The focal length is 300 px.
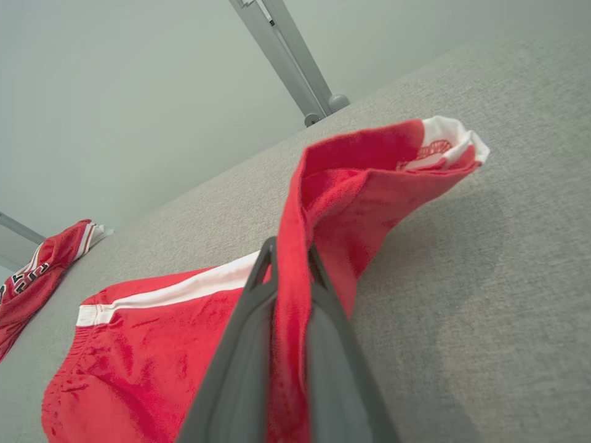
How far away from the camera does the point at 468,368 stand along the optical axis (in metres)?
0.137

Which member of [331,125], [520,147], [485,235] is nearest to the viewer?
[485,235]

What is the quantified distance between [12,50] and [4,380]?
607 mm

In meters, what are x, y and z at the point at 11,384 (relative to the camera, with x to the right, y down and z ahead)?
(-0.379, 0.219, 0.369)

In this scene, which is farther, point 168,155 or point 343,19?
point 168,155

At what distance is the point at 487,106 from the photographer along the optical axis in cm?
22.2

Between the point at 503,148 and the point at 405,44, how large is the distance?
0.468 m

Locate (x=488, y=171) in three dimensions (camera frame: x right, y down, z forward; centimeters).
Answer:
(11.6, -3.0, 18.9)

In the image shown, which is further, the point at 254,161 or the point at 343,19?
the point at 343,19

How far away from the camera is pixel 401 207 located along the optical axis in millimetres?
140

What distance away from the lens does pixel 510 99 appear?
0.708 ft

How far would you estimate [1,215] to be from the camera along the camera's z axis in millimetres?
886

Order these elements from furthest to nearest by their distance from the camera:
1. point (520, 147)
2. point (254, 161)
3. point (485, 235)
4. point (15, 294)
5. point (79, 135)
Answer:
1. point (79, 135)
2. point (15, 294)
3. point (254, 161)
4. point (520, 147)
5. point (485, 235)

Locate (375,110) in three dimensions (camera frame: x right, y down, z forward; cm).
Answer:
(7.9, -10.9, 30.3)

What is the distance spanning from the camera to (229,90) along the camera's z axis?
616 millimetres

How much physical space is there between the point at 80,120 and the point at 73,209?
0.338m

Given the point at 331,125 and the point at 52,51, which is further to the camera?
the point at 52,51

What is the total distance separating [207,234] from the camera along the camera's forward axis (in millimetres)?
314

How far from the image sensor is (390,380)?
0.149 metres

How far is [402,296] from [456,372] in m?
0.043

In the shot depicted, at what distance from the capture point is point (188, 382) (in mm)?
172

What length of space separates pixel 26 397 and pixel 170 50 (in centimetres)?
58.6
